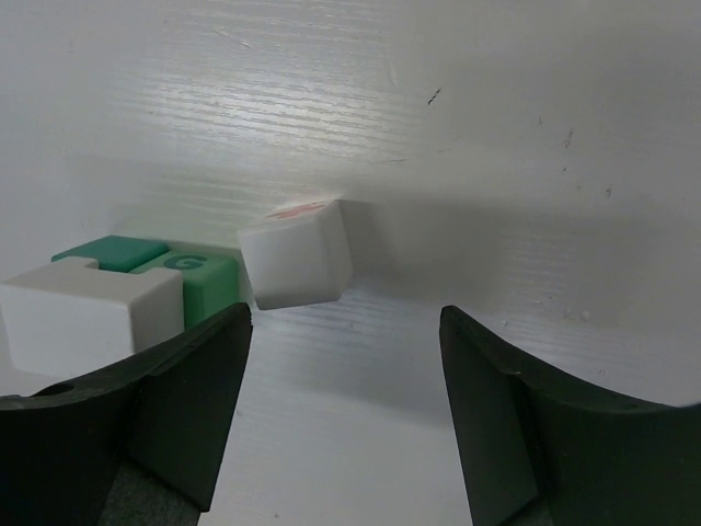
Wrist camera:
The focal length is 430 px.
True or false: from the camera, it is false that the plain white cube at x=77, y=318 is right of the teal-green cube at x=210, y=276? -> true
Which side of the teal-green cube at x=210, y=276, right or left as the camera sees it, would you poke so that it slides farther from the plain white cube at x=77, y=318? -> left
